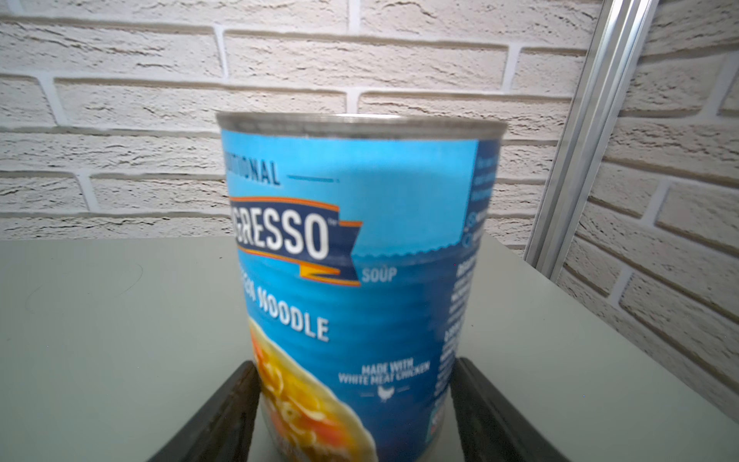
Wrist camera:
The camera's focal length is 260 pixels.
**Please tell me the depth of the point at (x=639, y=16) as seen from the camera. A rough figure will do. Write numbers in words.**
Twenty-six centimetres

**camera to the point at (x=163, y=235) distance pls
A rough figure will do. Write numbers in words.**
Thirty-four centimetres

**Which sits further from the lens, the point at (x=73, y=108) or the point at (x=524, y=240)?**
The point at (x=524, y=240)

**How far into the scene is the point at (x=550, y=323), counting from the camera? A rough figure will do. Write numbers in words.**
Sixteen centimetres

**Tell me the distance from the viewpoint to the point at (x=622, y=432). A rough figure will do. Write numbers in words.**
Eleven centimetres

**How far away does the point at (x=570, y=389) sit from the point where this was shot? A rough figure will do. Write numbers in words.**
Thirteen centimetres

